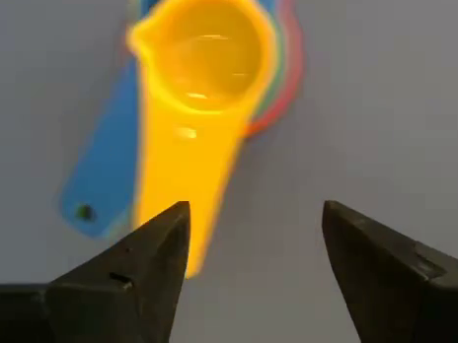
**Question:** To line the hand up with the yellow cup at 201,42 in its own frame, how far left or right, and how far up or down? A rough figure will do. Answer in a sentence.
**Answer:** Go 3 cm left and 6 cm up.

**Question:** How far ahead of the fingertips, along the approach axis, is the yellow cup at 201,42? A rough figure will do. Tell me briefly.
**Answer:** Something like 6 cm.

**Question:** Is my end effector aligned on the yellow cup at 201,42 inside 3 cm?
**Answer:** no

